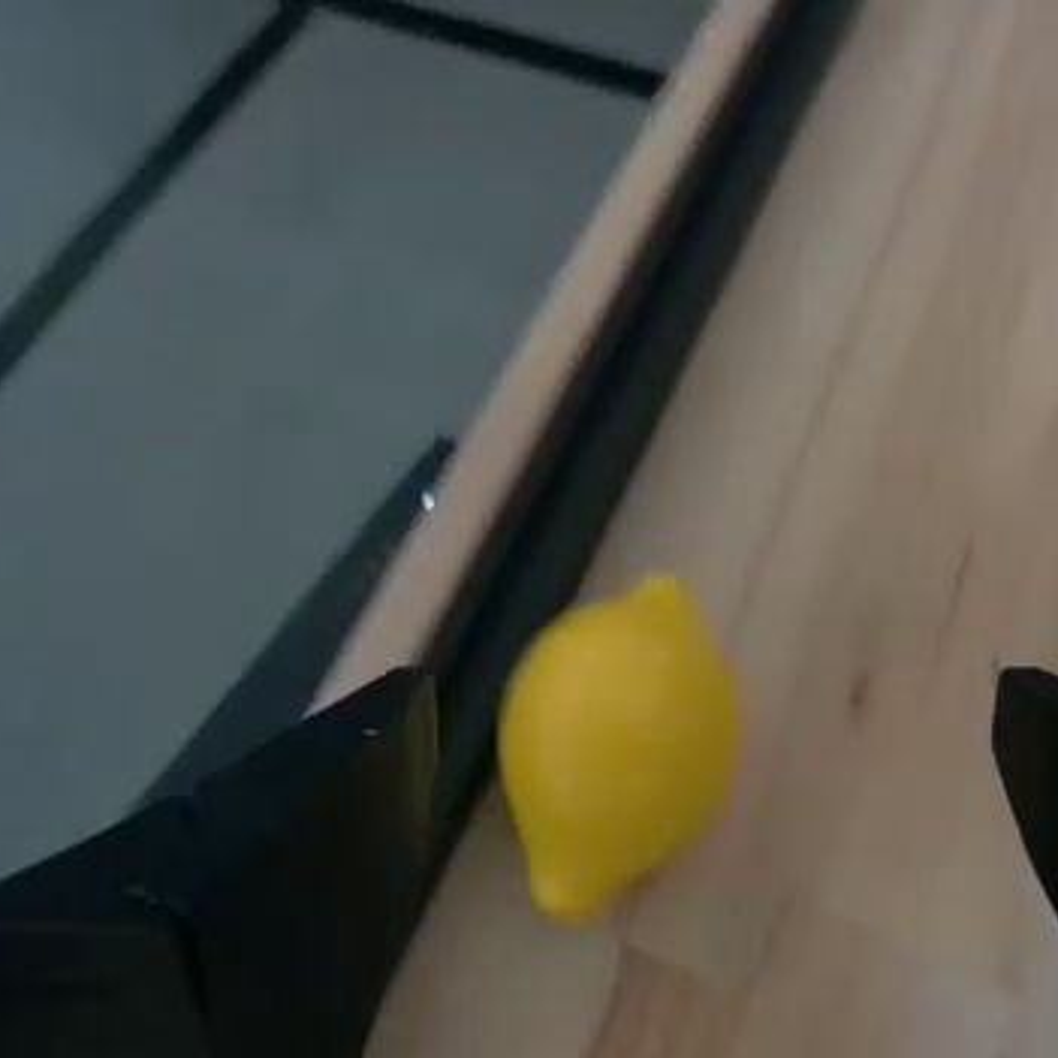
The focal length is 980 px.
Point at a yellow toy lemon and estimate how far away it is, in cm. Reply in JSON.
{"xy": [619, 739], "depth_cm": 17.0}
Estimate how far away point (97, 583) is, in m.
1.16
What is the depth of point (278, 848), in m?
0.07
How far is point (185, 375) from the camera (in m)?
1.29
